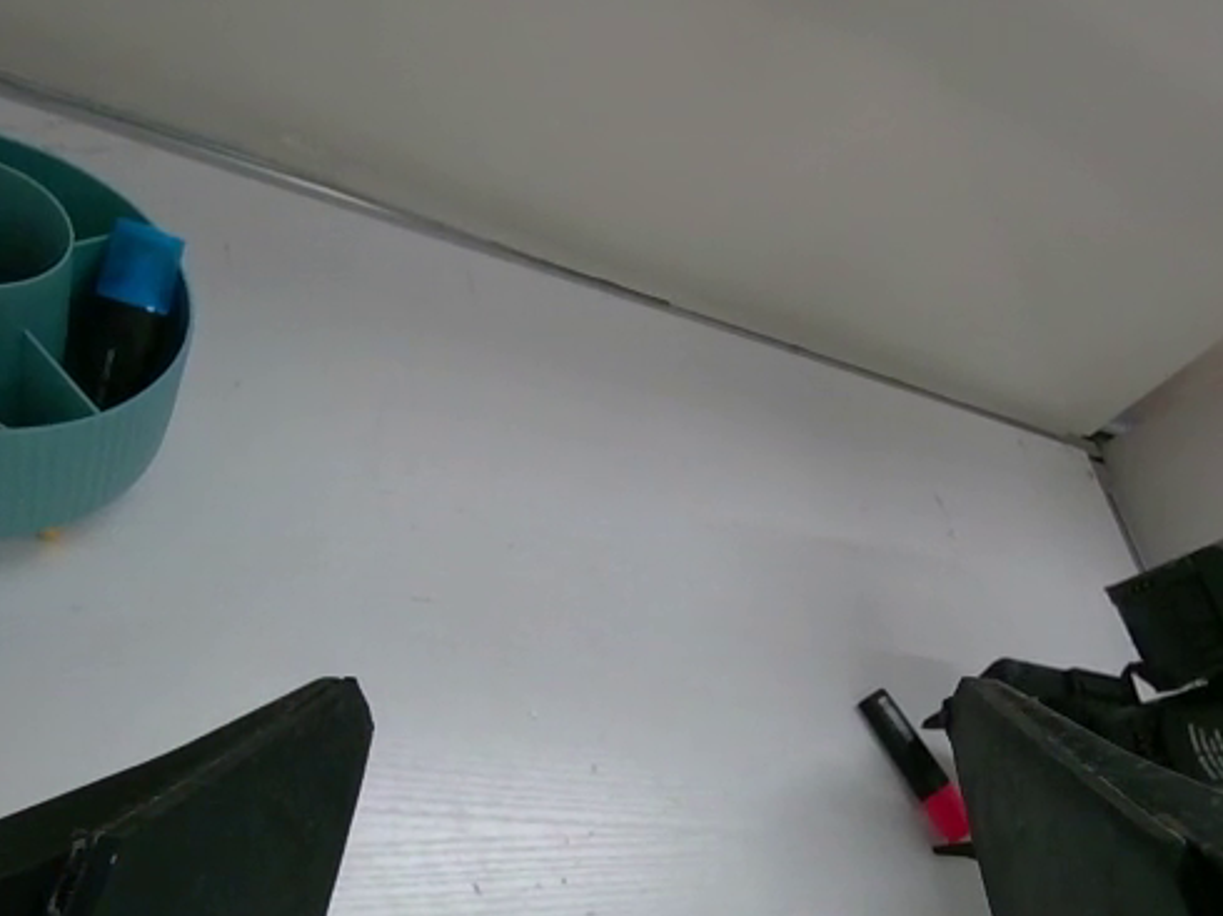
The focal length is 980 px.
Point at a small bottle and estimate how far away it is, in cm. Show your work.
Position in the image: (121, 320)
Edges: (81, 304), (163, 326)
Size in the image = sqrt((163 - 81)**2 + (326 - 304)**2) = 85 px
Physical size ~ 3.2 cm
Depth = focal length * physical size / size in the image = 980 * 3.2 / 85 = 36.9 cm
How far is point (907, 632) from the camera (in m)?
0.694
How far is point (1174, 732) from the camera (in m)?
0.489
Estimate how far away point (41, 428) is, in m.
0.340
